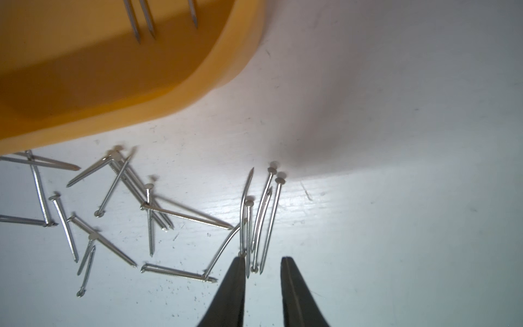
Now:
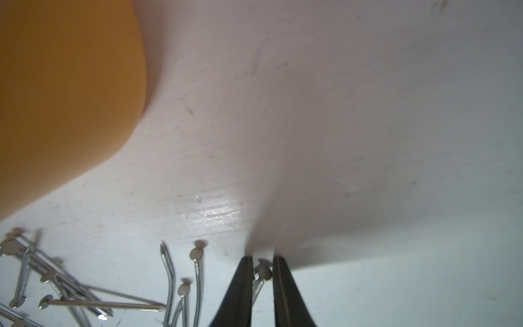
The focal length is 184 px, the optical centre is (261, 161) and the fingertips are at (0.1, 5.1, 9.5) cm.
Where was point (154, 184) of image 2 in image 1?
[233, 109]
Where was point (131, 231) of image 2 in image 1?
[206, 148]
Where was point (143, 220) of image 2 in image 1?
[218, 139]
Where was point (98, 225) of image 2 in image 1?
[181, 143]
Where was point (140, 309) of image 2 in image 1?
[197, 223]
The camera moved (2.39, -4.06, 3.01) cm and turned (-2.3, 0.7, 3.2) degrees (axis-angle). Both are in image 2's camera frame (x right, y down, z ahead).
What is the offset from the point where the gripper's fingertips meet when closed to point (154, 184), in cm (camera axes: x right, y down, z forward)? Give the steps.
In image 1: (233, 109)
Lens distortion: small
Without the rotation = (233, 109) rotated by (2.3, -0.7, -3.2) degrees = (227, 103)
Shift in y = 103 − 184 = -81 px
Pixels from centre = 103 − 161 = -58 px
Depth = (focal length × move down − pixels from centre × move ahead) / shift = (184 × (-4.06) − (-58) × 3.01) / (-81) = (-747.04 − (-174.58)) / (-81) = -572.46 / (-81) = 7.1 cm
Right of the camera = (x − centre x) × depth / focal length = (154 − 261) × 7.1 / 184 = -4.1 cm
Down from the camera = (y − centre y) × depth / focal length = (184 − 161) × 7.1 / 184 = 0.9 cm
Offset = (right, down, depth) − fingertips = (-4.1, 0.9, 7.1) − (0.1, 5.1, 9.5) = (-4.2, -4.2, -2.4) cm
Between the fingers? no
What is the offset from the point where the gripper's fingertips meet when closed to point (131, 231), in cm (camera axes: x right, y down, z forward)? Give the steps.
In image 1: (206, 148)
Lens distortion: small
Without the rotation = (206, 148) rotated by (2.3, -0.7, -3.2) degrees = (203, 144)
Shift in y = 144 − 231 = -87 px
Pixels from centre = 144 − 161 = -17 px
Depth = (focal length × move down − pixels from centre × move ahead) / shift = (184 × (-4.06) − (-17) × 3.01) / (-87) = (-747.04 − (-51.17)) / (-87) = -695.87 / (-87) = 8.0 cm
Right of the camera ≈ -5.7 cm
Down from the camera ≈ 2.8 cm
Offset = (right, down, depth) − fingertips = (-5.7, 2.8, 8.0) − (0.1, 5.1, 9.5) = (-5.8, -2.3, -1.5) cm
Between the fingers? no
